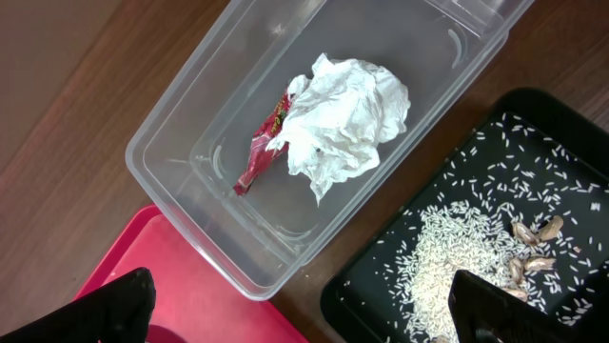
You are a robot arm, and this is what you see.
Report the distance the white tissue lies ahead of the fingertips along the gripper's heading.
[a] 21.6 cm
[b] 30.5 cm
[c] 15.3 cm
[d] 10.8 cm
[a]
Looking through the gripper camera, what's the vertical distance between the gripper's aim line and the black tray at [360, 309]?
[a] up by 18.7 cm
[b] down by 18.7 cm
[b]
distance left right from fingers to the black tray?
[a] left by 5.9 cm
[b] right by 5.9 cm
[b]
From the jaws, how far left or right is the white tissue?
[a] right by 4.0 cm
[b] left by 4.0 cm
[a]
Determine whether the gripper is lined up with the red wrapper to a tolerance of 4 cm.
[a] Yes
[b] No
[b]
